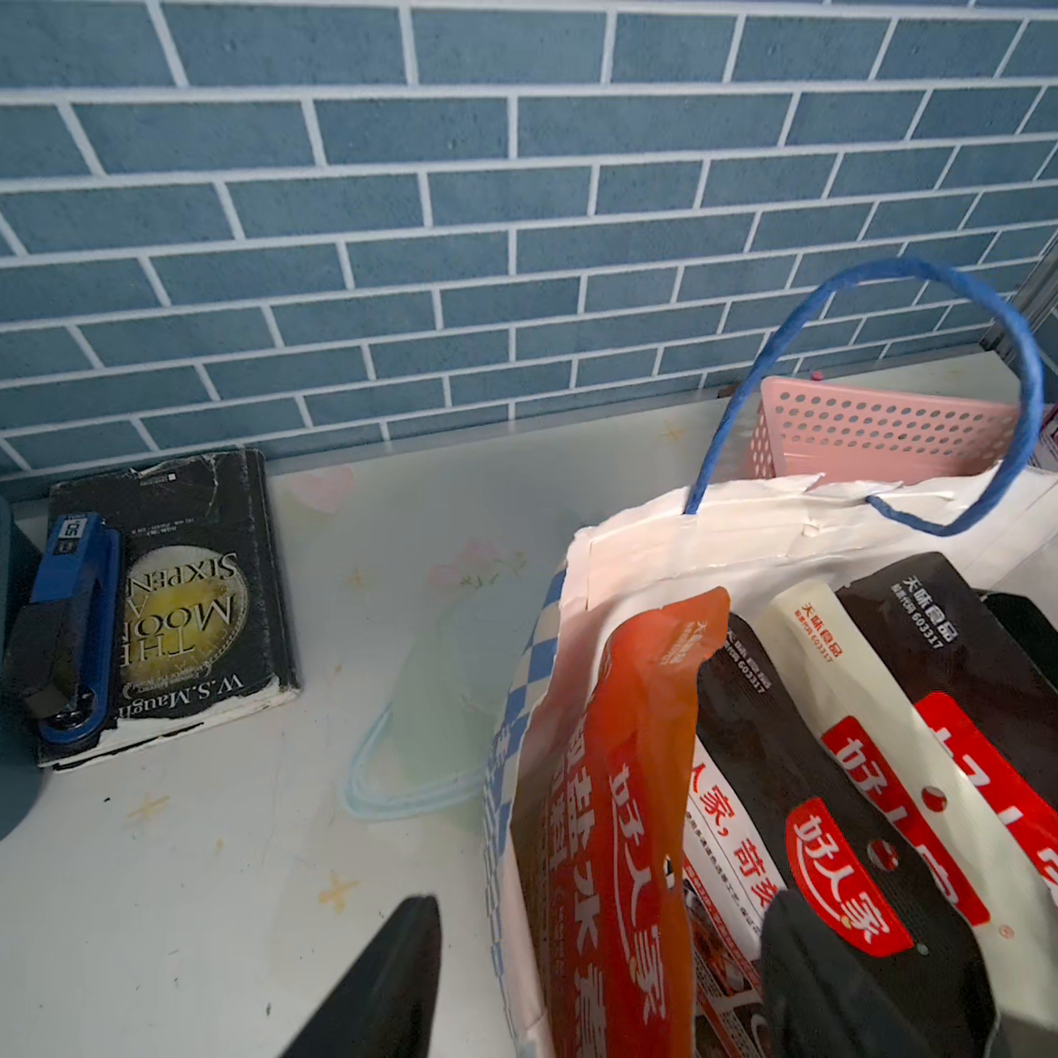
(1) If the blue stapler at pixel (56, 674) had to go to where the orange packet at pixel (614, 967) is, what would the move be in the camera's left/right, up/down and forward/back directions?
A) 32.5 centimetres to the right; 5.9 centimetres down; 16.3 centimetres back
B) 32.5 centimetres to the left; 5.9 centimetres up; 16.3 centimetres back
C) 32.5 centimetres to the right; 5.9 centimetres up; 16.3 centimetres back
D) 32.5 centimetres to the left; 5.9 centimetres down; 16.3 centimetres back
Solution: A)
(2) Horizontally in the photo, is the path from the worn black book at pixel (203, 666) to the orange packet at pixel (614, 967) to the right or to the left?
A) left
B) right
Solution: B)
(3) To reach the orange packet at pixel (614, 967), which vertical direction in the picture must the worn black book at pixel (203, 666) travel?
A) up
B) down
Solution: B)
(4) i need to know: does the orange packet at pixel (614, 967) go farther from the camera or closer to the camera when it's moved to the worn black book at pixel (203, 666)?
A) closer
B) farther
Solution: B)
